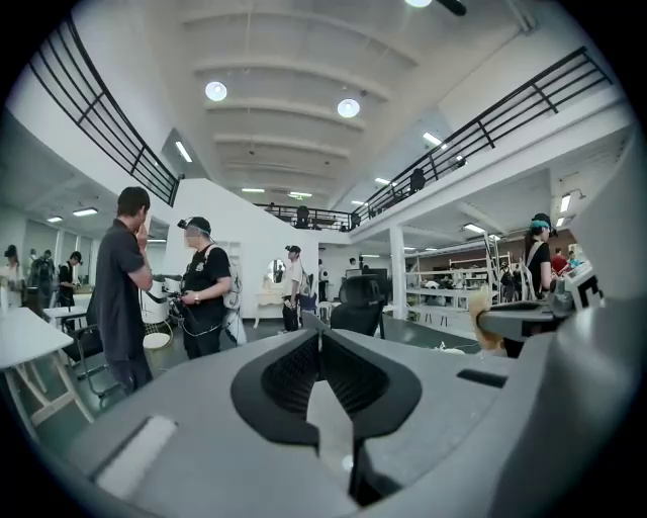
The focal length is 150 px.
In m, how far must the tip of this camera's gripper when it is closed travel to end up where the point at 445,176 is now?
3.399

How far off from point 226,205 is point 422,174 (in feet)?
15.134

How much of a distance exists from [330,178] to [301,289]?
5.364 m

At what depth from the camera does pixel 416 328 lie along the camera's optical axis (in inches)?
106.45

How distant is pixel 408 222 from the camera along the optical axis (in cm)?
330.5

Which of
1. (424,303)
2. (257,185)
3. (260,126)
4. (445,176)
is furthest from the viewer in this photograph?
(257,185)

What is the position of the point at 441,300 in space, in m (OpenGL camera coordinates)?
(2.752, -1.056, -2.918)

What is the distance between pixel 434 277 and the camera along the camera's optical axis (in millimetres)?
3216

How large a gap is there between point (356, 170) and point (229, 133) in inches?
174.62

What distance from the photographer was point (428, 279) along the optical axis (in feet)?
10.717

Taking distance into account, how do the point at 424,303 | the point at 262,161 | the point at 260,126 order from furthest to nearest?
the point at 262,161, the point at 260,126, the point at 424,303

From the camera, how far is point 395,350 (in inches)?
2.69

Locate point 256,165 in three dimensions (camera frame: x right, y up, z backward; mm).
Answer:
(-2493, 3420, -5042)

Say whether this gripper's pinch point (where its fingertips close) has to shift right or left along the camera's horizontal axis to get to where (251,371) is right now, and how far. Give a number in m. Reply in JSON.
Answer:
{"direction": "left", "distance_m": 0.039}

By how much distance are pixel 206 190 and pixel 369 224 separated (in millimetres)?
4425

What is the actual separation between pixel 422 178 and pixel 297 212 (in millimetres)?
3993

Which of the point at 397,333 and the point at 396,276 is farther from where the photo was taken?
the point at 396,276

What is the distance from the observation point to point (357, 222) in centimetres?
551.3

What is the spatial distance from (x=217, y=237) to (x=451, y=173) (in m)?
4.789

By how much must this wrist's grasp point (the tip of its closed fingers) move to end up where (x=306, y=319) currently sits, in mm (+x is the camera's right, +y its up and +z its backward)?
(-166, -613, -1403)

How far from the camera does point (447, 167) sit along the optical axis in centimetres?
231.4

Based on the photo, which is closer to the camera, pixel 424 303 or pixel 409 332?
pixel 409 332

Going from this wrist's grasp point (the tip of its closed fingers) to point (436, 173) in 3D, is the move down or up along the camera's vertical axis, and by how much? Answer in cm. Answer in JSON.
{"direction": "up", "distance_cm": 175.5}

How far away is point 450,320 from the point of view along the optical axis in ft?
8.502

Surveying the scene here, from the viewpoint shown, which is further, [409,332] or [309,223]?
[309,223]

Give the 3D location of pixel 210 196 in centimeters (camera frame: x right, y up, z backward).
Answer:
(-257.8, 136.0, -295.2)

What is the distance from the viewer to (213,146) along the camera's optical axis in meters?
3.822
